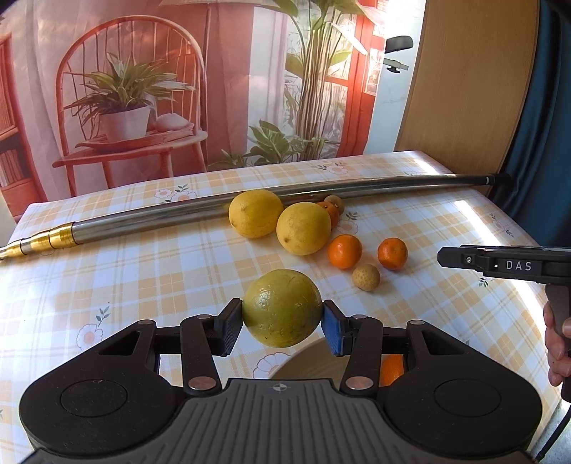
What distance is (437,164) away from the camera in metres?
0.556

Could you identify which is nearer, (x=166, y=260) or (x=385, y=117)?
(x=166, y=260)

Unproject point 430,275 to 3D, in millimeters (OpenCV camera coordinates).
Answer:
(182, 41, 285)

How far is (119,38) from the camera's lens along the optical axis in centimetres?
39.9

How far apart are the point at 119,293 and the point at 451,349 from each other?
275 mm

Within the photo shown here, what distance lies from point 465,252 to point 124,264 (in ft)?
1.121

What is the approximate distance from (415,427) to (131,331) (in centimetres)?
9.3

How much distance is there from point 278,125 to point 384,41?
0.422 m

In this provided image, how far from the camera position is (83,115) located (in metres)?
0.488

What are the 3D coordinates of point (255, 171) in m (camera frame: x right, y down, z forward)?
(-0.042, -0.116, 0.439)

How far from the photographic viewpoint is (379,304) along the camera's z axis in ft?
0.829

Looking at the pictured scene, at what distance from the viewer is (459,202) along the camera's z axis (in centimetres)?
42.1

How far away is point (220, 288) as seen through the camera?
0.834 ft

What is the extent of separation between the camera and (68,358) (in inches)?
6.71

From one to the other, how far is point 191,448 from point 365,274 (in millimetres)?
237

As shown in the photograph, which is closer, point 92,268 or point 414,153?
point 92,268

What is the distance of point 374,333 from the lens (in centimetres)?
8.6

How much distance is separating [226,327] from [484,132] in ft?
2.455

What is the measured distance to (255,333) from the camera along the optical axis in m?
0.129

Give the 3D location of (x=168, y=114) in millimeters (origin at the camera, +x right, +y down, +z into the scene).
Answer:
(-284, -323, 586)

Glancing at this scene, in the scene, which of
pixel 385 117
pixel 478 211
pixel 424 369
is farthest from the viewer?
pixel 385 117

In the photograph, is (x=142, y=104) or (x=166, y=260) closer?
(x=166, y=260)

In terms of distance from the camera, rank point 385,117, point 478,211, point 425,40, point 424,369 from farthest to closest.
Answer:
point 385,117
point 425,40
point 478,211
point 424,369
